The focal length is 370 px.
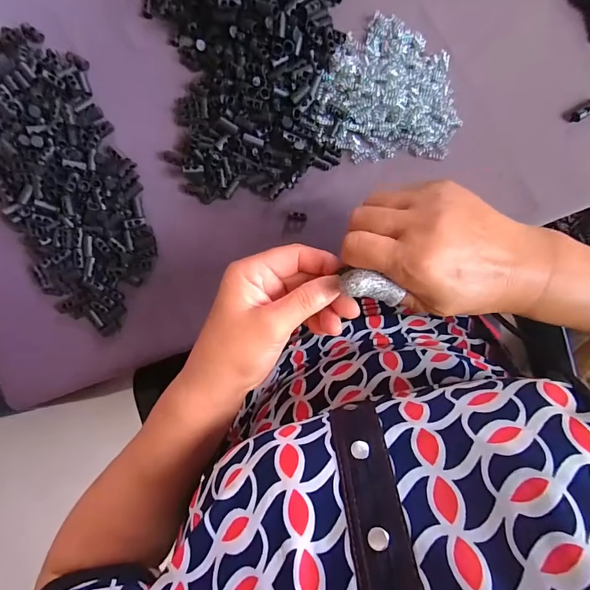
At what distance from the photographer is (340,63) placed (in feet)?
1.054

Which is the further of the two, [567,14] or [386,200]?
[567,14]

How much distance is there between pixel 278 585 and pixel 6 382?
1.075 ft

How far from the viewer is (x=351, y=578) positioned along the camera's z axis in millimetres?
172

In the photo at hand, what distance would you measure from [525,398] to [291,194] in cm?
23.8

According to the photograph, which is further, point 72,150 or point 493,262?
point 72,150

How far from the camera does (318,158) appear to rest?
326 mm

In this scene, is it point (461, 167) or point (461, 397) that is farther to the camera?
point (461, 167)

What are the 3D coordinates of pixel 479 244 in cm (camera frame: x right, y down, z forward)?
(10.8, -3.0, 21.7)

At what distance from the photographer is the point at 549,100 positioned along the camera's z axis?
0.315 m

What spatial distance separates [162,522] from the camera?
0.882ft

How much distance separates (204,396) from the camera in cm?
24.1

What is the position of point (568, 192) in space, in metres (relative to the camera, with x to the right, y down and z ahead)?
(0.236, -0.088, 0.319)

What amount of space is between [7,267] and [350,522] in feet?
1.234

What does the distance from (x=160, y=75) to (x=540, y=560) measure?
0.432 meters

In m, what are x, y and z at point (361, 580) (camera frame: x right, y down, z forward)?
(0.031, 0.134, 0.169)

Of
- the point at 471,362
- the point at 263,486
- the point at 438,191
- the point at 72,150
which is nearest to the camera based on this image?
the point at 263,486

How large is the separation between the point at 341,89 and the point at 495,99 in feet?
0.432

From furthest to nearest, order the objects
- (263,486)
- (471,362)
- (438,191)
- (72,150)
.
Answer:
(72,150) → (471,362) → (438,191) → (263,486)

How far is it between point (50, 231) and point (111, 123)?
4.42 inches

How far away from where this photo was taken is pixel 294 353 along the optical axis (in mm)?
357

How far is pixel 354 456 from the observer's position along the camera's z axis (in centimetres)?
20.6

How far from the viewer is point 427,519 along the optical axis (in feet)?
0.596
